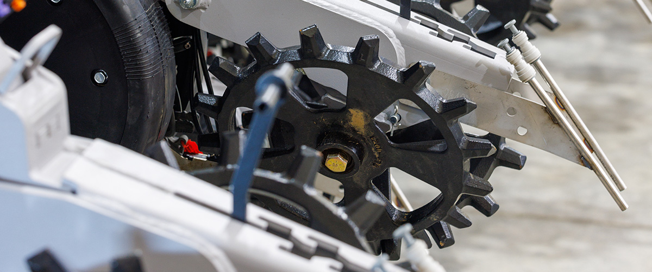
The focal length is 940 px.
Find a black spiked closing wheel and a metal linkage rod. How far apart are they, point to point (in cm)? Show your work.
Black spiked closing wheel: at (359, 127), depth ≈ 93.7 cm
Metal linkage rod: at (563, 121), depth ≈ 97.5 cm
Gap in the image plane ≈ 21.4 cm
Depth gap = 97.5 - 93.7 = 3.8 cm
Distance = sqrt(gap in the image plane^2 + depth gap^2) = sqrt(21.4^2 + 3.8^2) = 21.7 cm
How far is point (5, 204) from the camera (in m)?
0.683
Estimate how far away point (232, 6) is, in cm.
97.0
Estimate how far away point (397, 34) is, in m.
0.974
